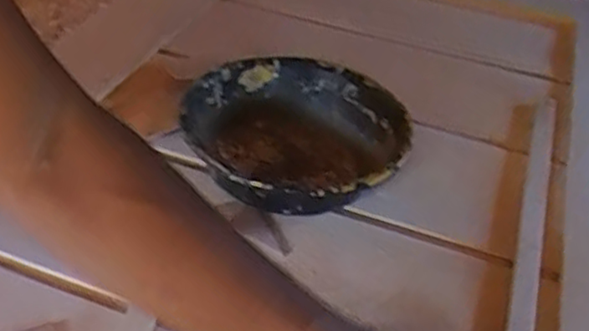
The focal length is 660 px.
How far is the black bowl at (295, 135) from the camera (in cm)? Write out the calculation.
Edge pixels: (180, 127), (413, 127)
Actual size ≈ 24.8 cm
Size in pixels = 413 - 180 = 233 px
Distance = focal length * actual size / size in pixels = 660 * 24.8 / 233 = 70.2 cm
